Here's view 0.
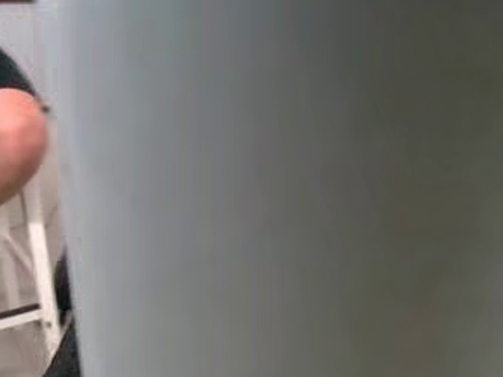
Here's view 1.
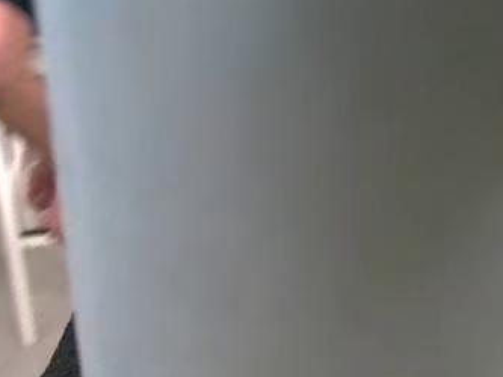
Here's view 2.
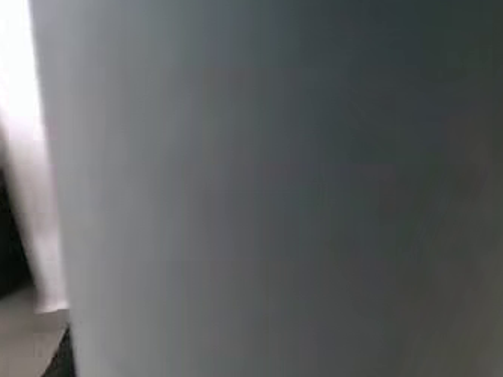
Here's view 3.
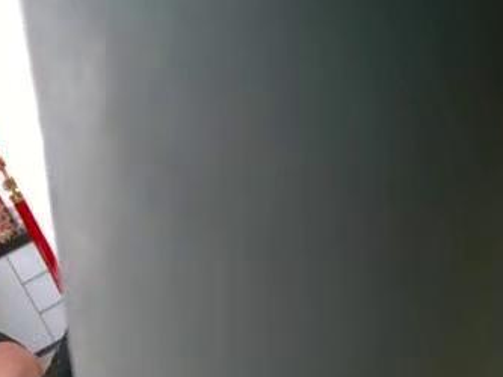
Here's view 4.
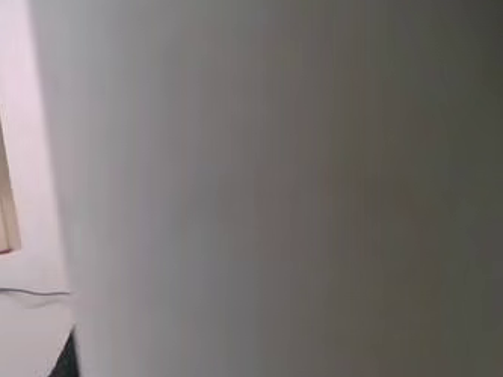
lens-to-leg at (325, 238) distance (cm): 4.7
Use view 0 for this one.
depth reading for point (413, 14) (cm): 4.1
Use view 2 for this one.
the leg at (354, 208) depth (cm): 4.3
